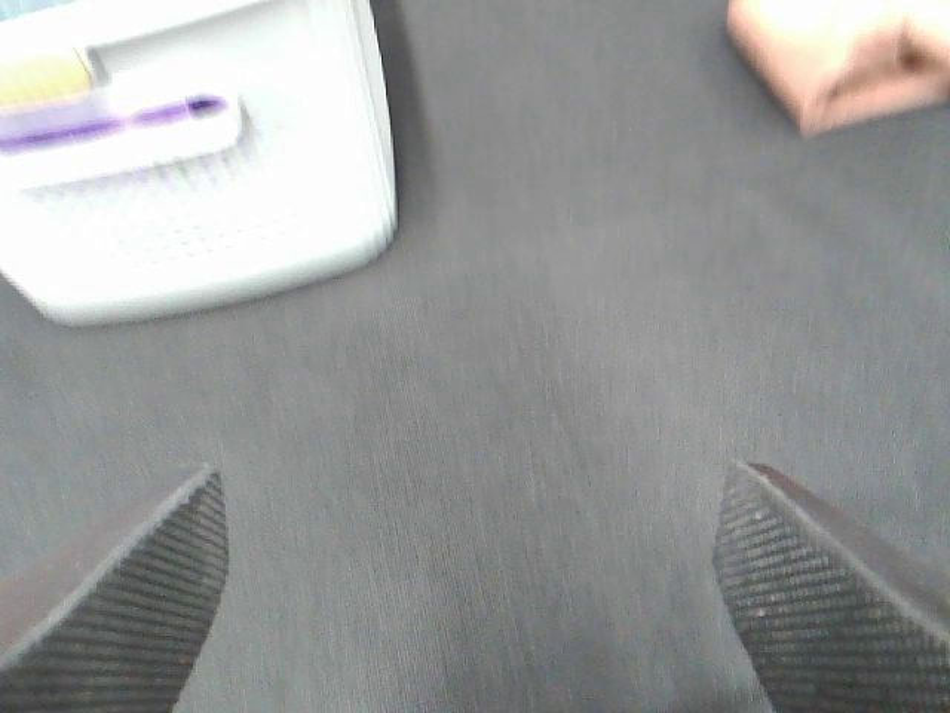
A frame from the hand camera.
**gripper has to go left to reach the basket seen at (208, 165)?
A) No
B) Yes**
B

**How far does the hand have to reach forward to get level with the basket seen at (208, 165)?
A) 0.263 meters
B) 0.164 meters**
A

